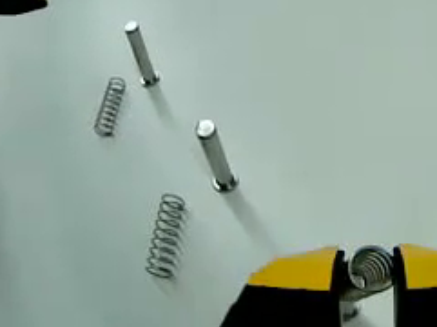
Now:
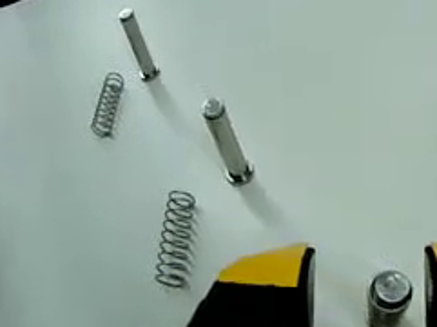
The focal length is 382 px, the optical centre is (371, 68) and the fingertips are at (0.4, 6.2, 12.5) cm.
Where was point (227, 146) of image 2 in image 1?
[215, 158]
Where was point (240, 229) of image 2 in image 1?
[225, 232]
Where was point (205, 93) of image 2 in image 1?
[200, 106]
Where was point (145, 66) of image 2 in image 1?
[146, 72]
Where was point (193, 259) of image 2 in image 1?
[180, 255]
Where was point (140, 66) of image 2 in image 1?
[141, 72]
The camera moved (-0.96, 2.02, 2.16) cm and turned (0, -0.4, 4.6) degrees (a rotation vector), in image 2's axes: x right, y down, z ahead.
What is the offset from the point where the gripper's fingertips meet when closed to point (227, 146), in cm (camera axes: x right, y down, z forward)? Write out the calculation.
In image 1: (215, 158)
Lens distortion: too large to triangulate
Estimated depth ≈ 17.9 cm
Right of the camera ≈ -7.2 cm
Down from the camera ≈ 3.9 cm
Offset = (right, down, depth) − fingertips = (-7.2, 3.9, 17.9) − (0.4, 6.2, 12.5) = (-7.6, -2.3, 5.4) cm
Between the fingers? no
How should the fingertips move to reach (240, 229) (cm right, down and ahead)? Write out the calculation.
In image 1: (225, 232)
Lens distortion: too large to triangulate
Estimated depth ≈ 17.9 cm
Right of the camera ≈ -6.9 cm
Down from the camera ≈ 8.4 cm
Offset = (right, down, depth) − fingertips = (-6.9, 8.4, 17.9) − (0.4, 6.2, 12.5) = (-7.3, 2.2, 5.4) cm
Between the fingers? no
